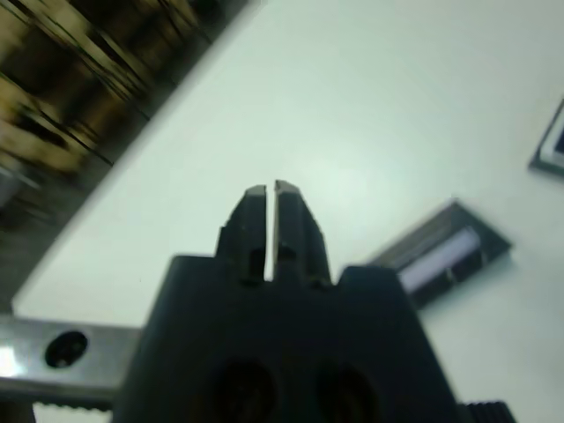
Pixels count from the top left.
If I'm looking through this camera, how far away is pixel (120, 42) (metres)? About 2.12m from the camera.
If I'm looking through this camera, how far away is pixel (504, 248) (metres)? About 0.18m from the camera.
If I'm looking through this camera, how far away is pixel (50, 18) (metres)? About 1.86m from the camera.
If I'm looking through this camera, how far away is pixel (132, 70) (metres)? About 2.27m from the camera.
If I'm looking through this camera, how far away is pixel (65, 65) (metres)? About 2.03m from the camera.
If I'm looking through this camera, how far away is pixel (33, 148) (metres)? About 2.13m from the camera.
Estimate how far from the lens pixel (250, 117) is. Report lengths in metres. About 0.41m from the camera.
